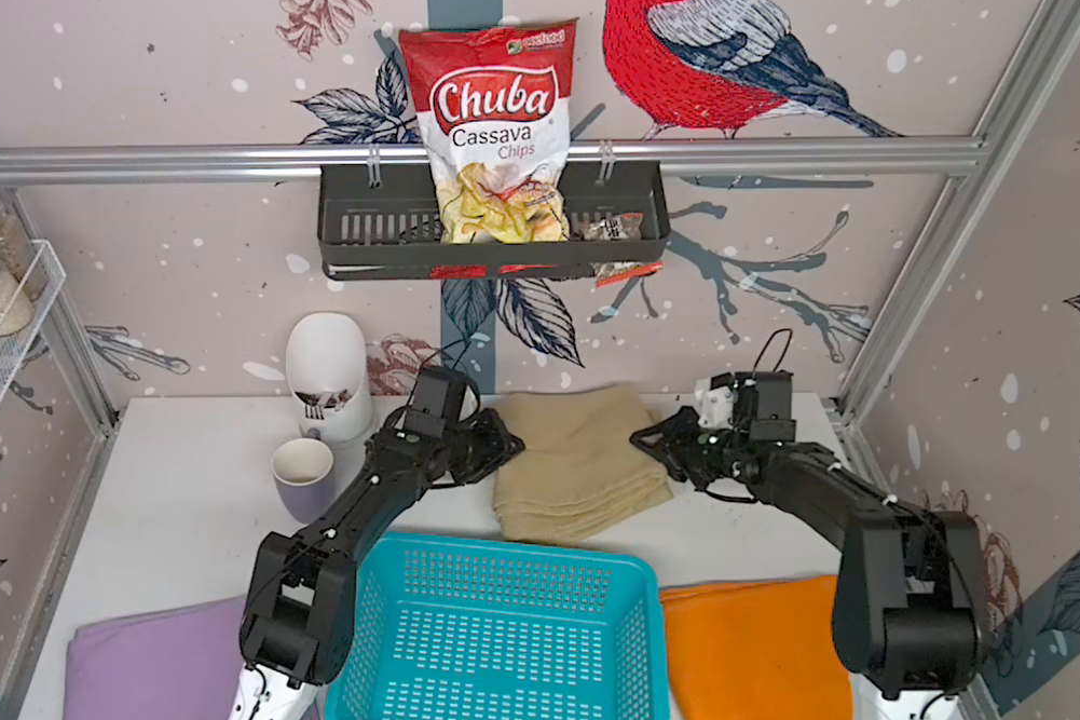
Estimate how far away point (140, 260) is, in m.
1.088
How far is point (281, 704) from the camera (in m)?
0.706
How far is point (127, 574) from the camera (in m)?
1.059
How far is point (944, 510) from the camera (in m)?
1.065
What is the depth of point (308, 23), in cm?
86.3
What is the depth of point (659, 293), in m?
1.151
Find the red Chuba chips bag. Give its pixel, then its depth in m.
(492, 102), 0.813 m
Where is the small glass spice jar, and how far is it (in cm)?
(13, 246), 87.0 cm
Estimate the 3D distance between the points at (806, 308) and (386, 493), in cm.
75.5
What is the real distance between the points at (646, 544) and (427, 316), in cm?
45.8
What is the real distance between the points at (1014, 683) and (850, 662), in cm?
49.6
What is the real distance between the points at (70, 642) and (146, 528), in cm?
21.0
